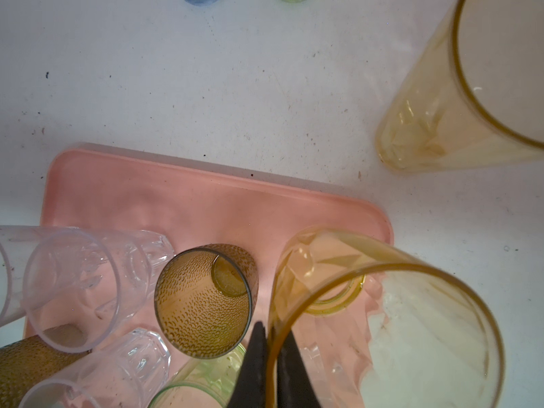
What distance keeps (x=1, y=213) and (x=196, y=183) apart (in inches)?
10.57

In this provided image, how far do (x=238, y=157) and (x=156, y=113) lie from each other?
0.11m

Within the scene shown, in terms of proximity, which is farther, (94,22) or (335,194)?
(94,22)

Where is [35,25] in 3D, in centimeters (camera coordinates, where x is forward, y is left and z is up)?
(28.0, 29.6, 21.0)

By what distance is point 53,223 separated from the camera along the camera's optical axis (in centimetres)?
27.0

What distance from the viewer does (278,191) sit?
23.3cm

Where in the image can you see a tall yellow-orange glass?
[378,300]

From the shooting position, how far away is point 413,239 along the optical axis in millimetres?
219

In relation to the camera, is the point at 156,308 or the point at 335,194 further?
the point at 335,194

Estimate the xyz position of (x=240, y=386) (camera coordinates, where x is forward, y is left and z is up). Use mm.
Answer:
(63, 9, -47)

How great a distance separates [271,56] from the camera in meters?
0.24

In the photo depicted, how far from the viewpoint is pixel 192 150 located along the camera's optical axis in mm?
250

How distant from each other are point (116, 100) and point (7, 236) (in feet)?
0.54

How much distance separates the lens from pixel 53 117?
276mm

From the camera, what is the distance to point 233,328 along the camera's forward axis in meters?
0.18

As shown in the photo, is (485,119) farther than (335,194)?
No

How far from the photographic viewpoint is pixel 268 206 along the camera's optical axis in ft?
0.77

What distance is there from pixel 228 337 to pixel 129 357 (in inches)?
4.78
